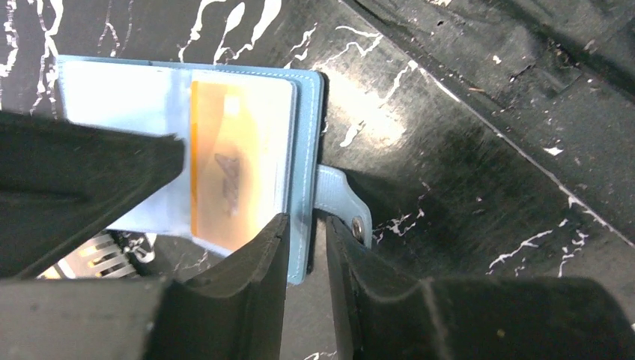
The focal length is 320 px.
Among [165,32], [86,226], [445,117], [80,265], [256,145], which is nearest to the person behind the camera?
[86,226]

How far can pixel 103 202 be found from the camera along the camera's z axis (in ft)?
0.34

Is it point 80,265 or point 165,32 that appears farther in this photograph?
point 80,265

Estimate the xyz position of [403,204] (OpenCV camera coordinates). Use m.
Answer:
(0.039, 0.009, 0.138)

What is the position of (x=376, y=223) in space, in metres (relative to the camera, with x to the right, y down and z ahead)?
(0.029, 0.018, 0.146)

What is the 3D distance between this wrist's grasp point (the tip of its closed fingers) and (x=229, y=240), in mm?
50

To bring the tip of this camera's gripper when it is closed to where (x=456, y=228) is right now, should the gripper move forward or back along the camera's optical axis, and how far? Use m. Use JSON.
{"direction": "back", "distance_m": 0.019}

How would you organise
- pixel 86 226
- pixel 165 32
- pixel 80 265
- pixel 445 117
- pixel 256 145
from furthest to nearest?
pixel 80 265 > pixel 165 32 > pixel 256 145 > pixel 445 117 > pixel 86 226

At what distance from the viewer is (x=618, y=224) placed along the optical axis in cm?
12.0

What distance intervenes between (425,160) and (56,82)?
261 millimetres

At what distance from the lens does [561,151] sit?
0.403 ft

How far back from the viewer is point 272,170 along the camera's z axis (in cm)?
15.2

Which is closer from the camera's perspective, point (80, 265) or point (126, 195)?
point (126, 195)

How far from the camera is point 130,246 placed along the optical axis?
0.24 meters

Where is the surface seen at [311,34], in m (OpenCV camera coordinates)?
(0.000, -0.064, 0.140)

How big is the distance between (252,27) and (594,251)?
6.48 inches

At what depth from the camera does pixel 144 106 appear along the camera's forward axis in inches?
6.77

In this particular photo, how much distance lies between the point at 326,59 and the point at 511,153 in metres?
0.08

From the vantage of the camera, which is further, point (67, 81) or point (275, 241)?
point (67, 81)

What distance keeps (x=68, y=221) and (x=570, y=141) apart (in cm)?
17.7

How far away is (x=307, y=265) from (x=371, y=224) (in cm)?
4.5

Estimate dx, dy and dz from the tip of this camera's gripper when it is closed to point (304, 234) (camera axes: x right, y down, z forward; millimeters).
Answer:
(-1, 7, 9)

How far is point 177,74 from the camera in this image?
0.556 feet

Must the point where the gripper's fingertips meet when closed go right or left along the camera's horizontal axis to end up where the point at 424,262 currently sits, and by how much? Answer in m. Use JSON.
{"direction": "right", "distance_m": 0.052}

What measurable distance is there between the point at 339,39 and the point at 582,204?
0.357 ft

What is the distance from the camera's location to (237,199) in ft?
0.54

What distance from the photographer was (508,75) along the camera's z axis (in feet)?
0.40
